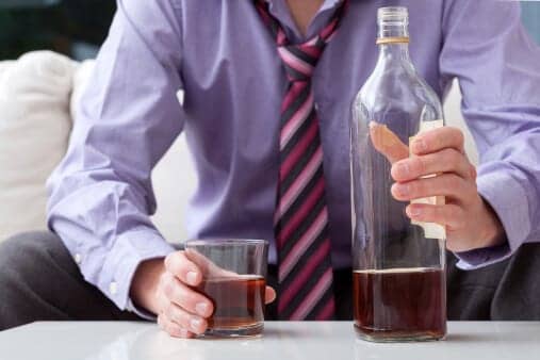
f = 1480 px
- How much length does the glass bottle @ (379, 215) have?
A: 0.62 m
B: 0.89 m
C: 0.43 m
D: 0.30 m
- D
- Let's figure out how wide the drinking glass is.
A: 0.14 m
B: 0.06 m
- B
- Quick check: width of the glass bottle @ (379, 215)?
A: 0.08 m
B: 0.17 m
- A
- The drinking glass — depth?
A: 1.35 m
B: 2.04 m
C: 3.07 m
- A
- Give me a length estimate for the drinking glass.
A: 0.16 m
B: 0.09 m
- B
